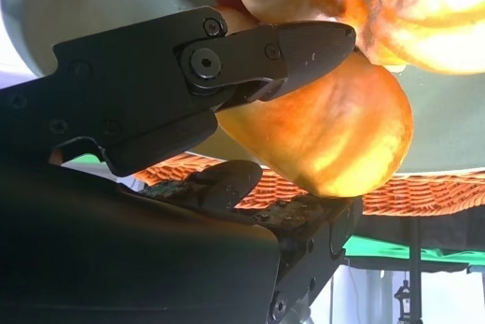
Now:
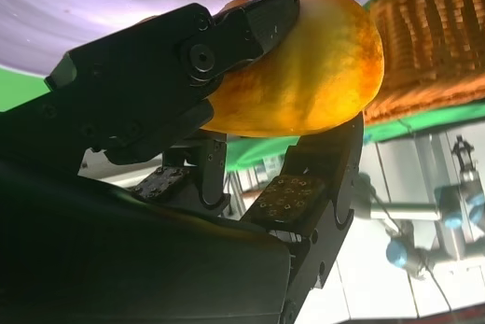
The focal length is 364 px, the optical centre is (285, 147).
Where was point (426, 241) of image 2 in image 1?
out of view
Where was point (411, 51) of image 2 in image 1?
hidden
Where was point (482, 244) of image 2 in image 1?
out of view
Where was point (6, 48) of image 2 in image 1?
out of view
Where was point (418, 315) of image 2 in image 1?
out of view
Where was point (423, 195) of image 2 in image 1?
out of view
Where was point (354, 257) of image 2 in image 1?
out of view
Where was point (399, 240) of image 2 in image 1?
out of view
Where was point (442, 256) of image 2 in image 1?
out of view
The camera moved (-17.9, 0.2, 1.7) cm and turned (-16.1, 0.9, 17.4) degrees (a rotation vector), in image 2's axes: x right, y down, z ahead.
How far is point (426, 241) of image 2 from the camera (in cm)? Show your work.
Same point in image 1: out of view, so can't triangulate
Estimated depth ≈ 167.1 cm
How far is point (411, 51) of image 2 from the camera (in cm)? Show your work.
Same point in image 1: hidden, so can't triangulate
Estimated depth ≈ 22.5 cm
